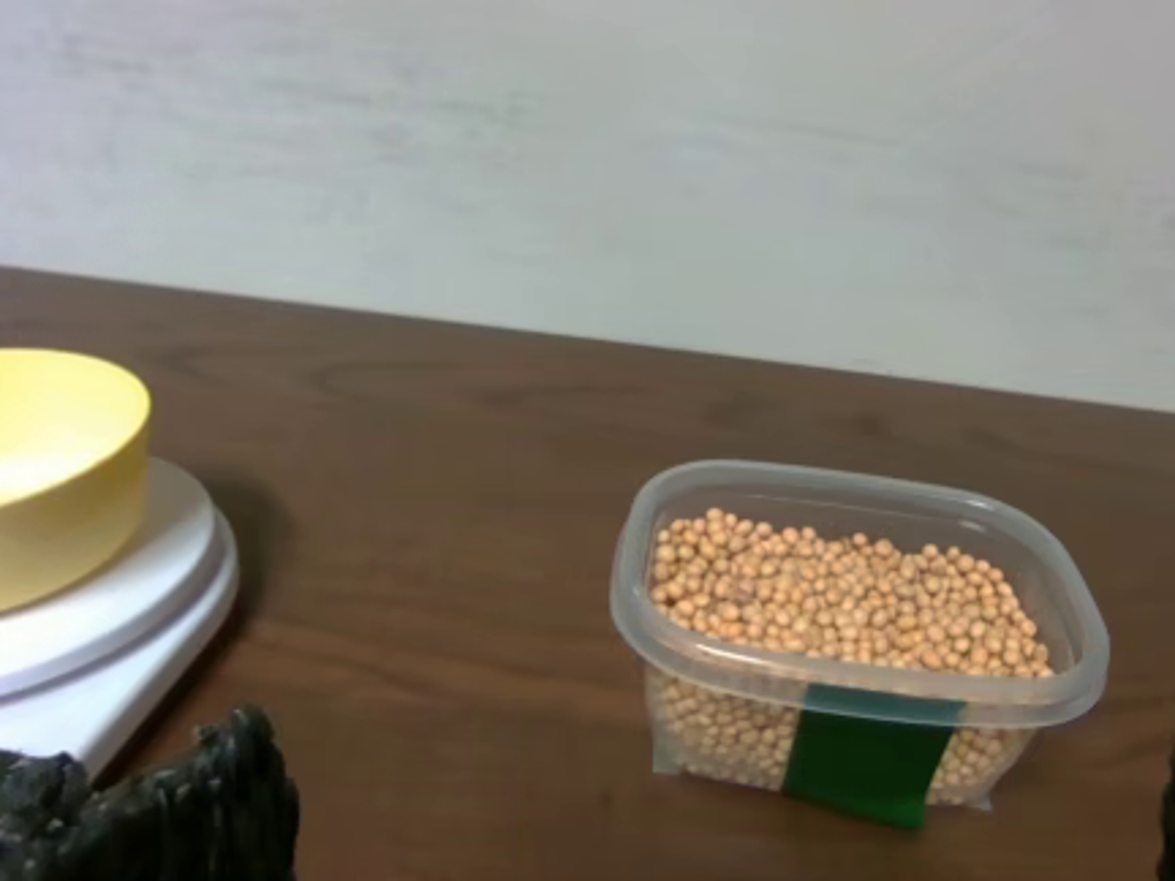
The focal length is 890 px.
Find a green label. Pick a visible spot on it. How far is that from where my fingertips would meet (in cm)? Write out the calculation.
Where the fingertips would meet: at (707, 809), depth ≈ 9.5 cm
Green label: at (866, 759), depth ≈ 27.9 cm
Forward = object depth − fingertip depth = 27.9 − 9.5 = 18.4 cm
Right of the fingertips ≈ 5.0 cm
Down from the fingertips ≈ 5.2 cm
Straight-line distance = √(forward² + right² + down²) = √(18.4² + 5.0² + 5.2²) = 19.8 cm
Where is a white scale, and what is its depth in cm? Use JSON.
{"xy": [39, 681], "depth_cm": 26.7}
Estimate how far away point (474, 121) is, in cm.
54.6
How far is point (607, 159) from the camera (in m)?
0.557
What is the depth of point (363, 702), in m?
0.315
